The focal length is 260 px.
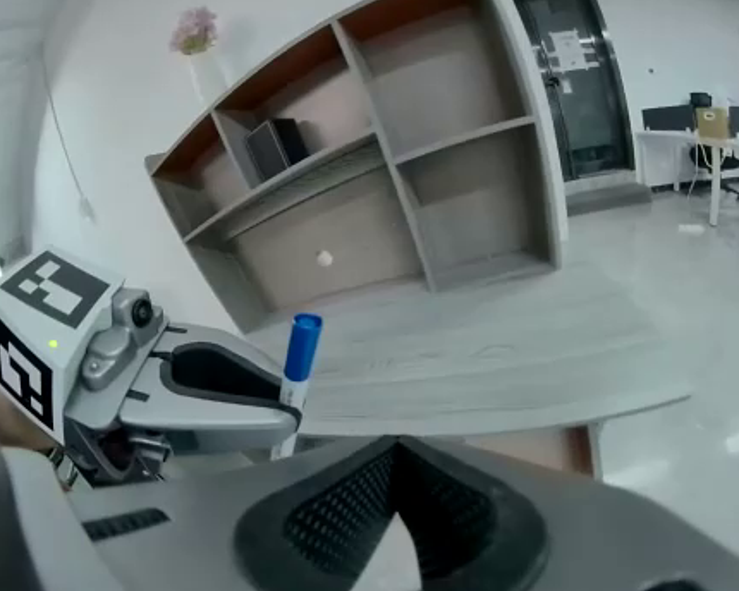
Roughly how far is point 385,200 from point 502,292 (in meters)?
0.31

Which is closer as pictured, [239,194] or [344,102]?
[344,102]

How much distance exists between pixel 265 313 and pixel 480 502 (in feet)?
2.71

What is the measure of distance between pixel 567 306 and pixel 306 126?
60.3cm

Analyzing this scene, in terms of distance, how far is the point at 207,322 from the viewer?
3.173 feet

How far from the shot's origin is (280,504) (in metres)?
0.05

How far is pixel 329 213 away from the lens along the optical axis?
0.59 metres

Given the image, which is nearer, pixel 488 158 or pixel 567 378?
pixel 567 378

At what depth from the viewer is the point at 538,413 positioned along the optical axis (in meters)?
0.23

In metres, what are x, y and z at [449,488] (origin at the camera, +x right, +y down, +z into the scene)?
(0.023, 0.059, 0.066)

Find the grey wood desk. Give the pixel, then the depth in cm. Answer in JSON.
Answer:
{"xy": [499, 353], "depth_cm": 32.9}

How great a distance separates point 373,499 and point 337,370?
1.183 feet

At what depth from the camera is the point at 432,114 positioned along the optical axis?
1.374 feet

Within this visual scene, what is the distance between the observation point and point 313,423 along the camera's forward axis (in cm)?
34.7

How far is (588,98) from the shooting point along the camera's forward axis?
1.40 meters

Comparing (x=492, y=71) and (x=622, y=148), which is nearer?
(x=492, y=71)

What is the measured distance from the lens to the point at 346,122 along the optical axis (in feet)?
1.56

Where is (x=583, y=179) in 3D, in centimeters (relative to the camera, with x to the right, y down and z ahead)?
(185.6, -105.9, 175.0)
